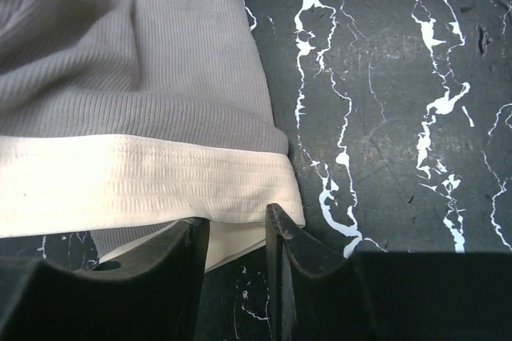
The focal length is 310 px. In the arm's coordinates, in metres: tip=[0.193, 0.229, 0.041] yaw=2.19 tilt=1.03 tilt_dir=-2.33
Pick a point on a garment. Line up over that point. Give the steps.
Garment: at (116, 135)
Where the gripper would land: (238, 210)
Offset right in the image ≈ -0.045 m
Offset up in the image ≈ 0.033 m
Image right, in the arm's axes = (cos(yaw), sin(yaw)) = (cos(2.19), sin(2.19)) = (-0.580, 0.814)
Image up, in the arm's axes = (-sin(yaw), cos(yaw)) = (-0.814, -0.580)
Move = offset right · image right + offset up · image up = -0.045 · (-0.580, 0.814) + 0.033 · (-0.814, -0.580) = (-0.001, -0.056) m
Goal = tip + move = (0.193, 0.229) + (-0.001, -0.056) = (0.192, 0.173) m
Length of the move = √((-0.001)² + (-0.056)²) = 0.056 m
Already lined up (within 0.02 m)? 0.056 ≥ 0.02, so no
